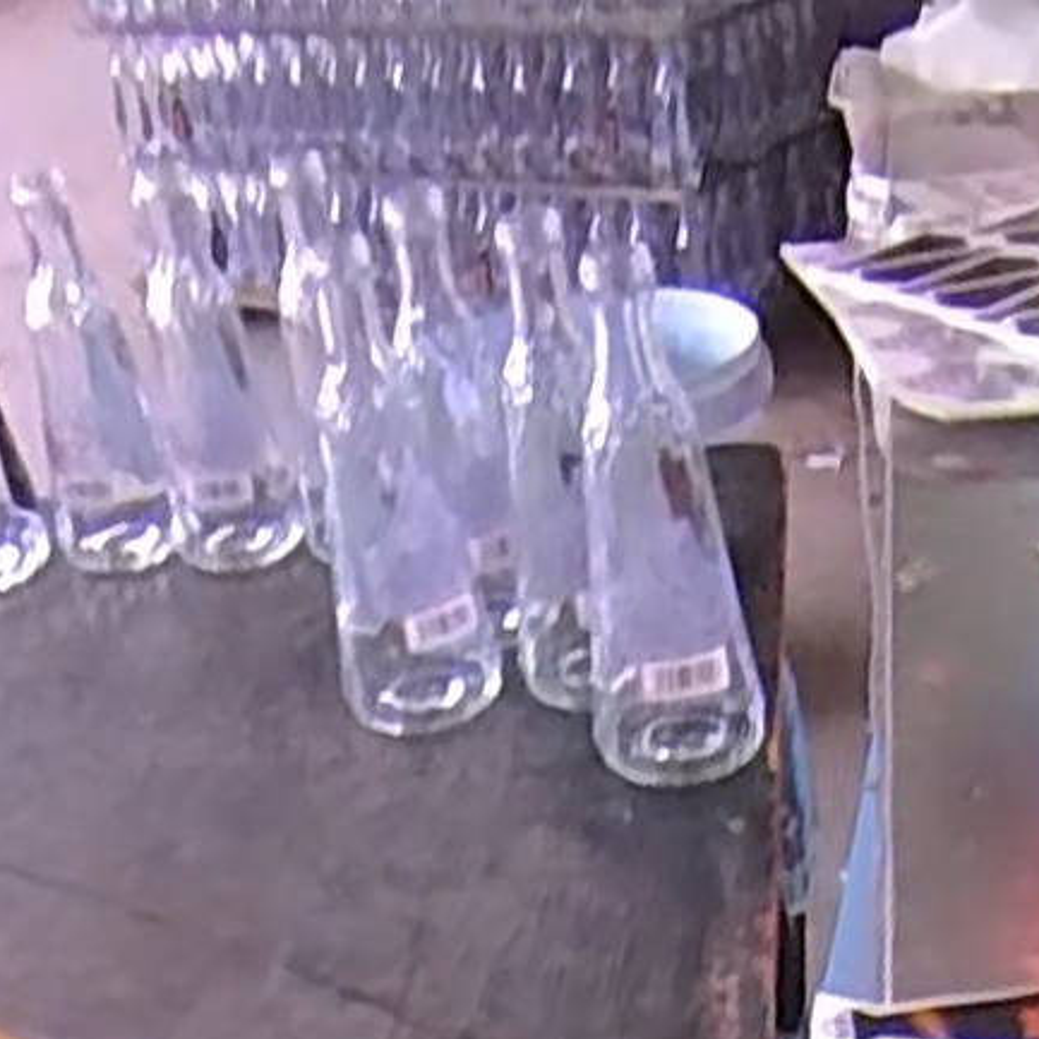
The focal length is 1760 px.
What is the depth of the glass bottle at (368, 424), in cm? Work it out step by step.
Edge pixels: (320, 155), (423, 734)
Real size: about 24.7 cm
Size in the image = sqrt((423 - 320)^2 + (734 - 155)^2) = 588 px
Depth = focal length * real size / size in the image = 1760 * 24.7 / 588 = 73.9 cm
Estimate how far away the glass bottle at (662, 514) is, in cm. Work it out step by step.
Edge pixels: (641, 245), (665, 789)
Real size: about 21.2 cm
Size in the image = sqrt((665 - 641)^2 + (789 - 245)^2) = 545 px
Depth = focal length * real size / size in the image = 1760 * 21.2 / 545 = 68.5 cm
